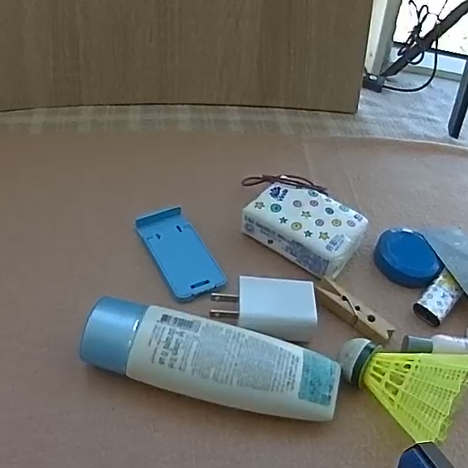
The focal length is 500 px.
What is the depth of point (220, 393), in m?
0.26
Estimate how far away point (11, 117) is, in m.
0.46
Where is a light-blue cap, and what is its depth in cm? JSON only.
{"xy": [110, 324], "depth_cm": 27.1}
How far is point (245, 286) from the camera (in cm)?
29.9
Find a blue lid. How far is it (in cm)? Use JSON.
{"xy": [402, 255], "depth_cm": 33.4}
